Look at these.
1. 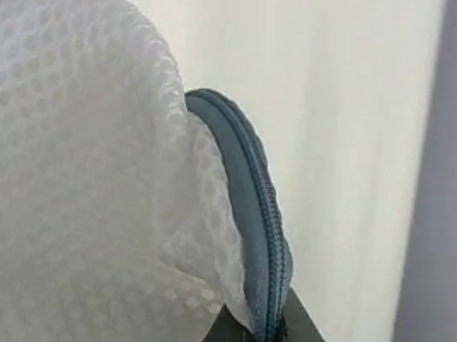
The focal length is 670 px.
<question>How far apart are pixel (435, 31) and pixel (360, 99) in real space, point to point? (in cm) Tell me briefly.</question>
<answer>Roughly 19.7cm in a straight line.</answer>
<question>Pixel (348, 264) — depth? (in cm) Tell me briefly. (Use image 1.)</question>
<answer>Roughly 52.5cm.</answer>
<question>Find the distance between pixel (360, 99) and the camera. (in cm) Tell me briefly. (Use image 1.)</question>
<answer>Roughly 50.7cm.</answer>
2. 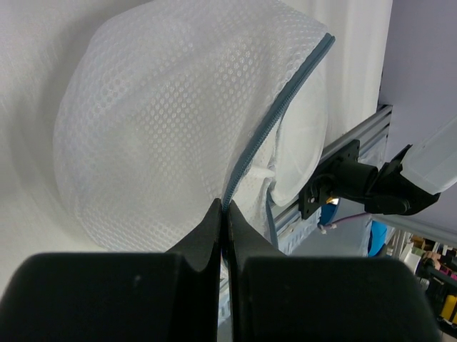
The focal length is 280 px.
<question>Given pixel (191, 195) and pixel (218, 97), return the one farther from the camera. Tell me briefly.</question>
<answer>It's pixel (191, 195).</answer>
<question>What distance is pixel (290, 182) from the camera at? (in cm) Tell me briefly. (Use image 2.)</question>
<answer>35.8cm.</answer>
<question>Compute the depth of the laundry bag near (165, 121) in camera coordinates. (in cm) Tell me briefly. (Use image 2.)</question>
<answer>Somewhere near 16.5cm.</answer>
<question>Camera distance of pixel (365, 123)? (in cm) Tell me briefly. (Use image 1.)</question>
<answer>52.2cm from the camera.</answer>
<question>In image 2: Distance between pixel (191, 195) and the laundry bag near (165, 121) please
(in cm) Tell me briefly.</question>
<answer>Around 4.9cm, point to point.</answer>
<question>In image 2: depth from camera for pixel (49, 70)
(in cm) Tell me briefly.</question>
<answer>Depth: 15.2cm.</answer>
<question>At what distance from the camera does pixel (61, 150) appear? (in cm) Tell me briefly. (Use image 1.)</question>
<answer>The camera is 16.2cm from pixel (61, 150).</answer>
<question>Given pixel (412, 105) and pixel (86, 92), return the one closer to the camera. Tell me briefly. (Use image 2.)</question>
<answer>That would be pixel (86, 92).</answer>
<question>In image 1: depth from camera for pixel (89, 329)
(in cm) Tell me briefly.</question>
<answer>Somewhere near 15.2cm.</answer>
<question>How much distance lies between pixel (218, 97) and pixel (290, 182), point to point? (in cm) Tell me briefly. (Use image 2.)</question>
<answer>22.5cm</answer>
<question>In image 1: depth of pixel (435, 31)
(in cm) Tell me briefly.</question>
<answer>Roughly 65.3cm from the viewpoint.</answer>
